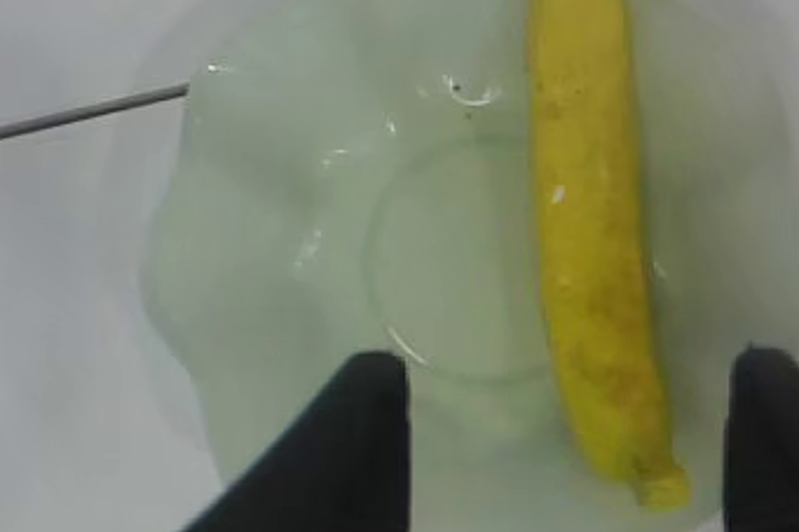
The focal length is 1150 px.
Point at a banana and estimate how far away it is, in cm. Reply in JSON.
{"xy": [596, 216], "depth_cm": 38.8}
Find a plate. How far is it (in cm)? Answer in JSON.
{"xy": [265, 284], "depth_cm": 39.4}
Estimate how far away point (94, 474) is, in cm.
40.2
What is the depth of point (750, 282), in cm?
41.8
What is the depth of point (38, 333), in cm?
41.5
